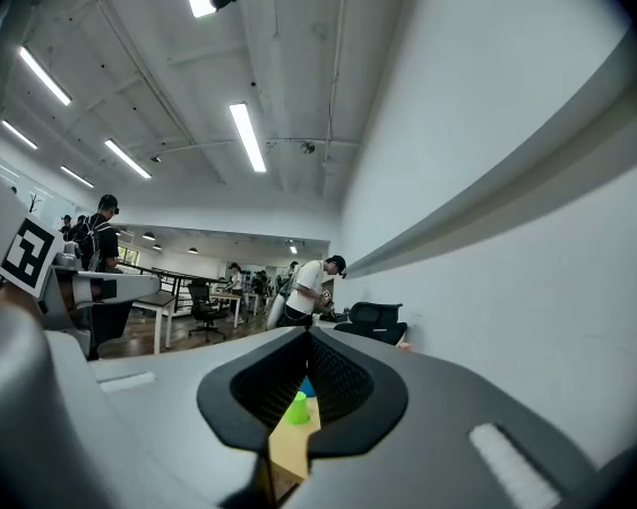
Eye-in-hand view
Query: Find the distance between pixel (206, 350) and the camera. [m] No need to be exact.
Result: 0.07
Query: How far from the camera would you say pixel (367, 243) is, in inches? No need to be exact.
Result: 66
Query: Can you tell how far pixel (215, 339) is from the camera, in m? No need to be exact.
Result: 2.47
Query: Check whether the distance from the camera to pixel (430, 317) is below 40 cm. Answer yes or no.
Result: no
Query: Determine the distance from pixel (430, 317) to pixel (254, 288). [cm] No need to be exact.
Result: 459
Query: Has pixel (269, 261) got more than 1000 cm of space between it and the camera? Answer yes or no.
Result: no
